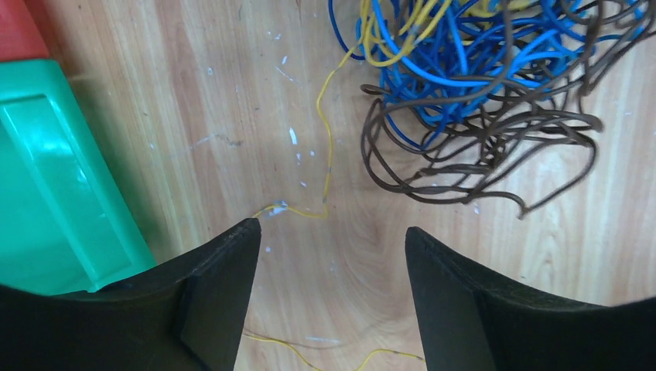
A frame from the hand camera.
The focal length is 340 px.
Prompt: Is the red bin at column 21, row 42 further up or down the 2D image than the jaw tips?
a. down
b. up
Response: b. up

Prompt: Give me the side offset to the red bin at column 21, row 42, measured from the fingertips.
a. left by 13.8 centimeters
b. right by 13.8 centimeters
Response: a. left by 13.8 centimeters

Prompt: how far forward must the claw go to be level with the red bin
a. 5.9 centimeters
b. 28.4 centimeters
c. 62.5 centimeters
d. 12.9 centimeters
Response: a. 5.9 centimeters

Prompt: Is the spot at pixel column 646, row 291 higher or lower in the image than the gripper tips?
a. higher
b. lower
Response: b. lower

